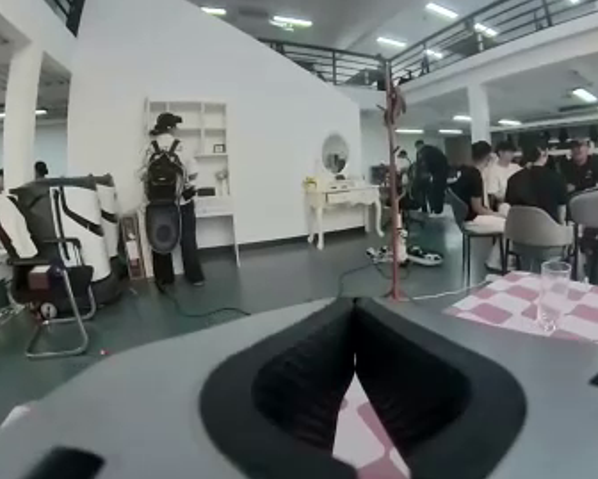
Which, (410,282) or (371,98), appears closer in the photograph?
(410,282)

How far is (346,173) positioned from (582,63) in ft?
12.875

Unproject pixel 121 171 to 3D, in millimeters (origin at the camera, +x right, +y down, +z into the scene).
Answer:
(-2088, -677, 2894)

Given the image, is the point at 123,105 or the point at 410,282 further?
the point at 123,105

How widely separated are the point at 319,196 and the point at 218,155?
54.27 inches

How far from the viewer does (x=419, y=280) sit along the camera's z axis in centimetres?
240.8

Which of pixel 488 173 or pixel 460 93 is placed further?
pixel 460 93

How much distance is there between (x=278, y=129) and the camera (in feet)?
11.249

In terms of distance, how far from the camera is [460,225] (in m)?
2.226

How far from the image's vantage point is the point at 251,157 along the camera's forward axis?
11.106 ft

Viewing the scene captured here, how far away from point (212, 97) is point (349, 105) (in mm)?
2061

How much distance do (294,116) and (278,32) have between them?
5.409 m

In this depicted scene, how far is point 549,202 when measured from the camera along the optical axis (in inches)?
46.62

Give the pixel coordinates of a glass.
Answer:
(554, 296)

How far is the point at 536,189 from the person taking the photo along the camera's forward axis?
1.220 m

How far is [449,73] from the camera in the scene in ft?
11.774

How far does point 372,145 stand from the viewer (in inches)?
221.90

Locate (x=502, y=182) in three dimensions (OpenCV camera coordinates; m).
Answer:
(2.287, -0.542, 2.458)
